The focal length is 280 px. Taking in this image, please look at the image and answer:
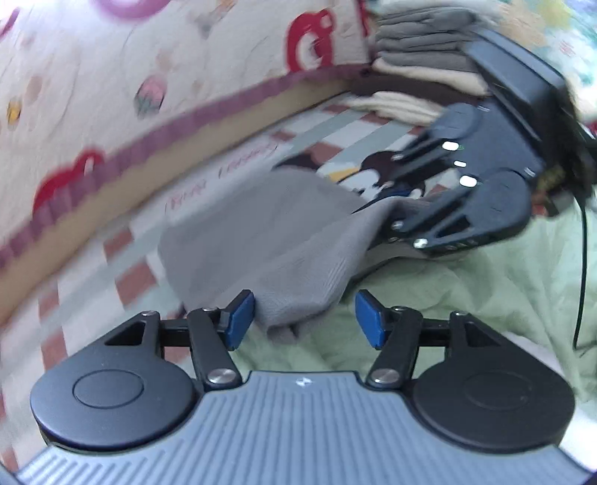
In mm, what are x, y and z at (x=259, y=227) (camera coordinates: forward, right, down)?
(391, -58, -6)

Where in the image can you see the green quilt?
(466, 283)

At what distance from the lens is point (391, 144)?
530mm

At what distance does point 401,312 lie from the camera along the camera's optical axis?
3.84 inches

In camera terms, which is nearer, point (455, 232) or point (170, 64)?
point (455, 232)

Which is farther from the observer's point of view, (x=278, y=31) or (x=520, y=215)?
(x=278, y=31)

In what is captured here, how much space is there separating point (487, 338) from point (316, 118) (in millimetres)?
680

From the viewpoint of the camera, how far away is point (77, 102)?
334 mm

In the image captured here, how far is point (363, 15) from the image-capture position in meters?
0.657

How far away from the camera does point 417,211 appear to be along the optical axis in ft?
0.650

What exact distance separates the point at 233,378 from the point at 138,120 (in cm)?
53.7

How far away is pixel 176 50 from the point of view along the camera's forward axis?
42.1 cm

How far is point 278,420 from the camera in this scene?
1.93 inches

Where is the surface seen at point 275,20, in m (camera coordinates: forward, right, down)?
(0.519, -0.059, -0.498)

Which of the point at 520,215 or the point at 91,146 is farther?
the point at 91,146

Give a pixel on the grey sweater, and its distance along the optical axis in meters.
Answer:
(269,231), 0.380 meters

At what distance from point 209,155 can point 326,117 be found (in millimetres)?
305

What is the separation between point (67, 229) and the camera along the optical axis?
40.9 centimetres

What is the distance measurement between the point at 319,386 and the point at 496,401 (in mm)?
45
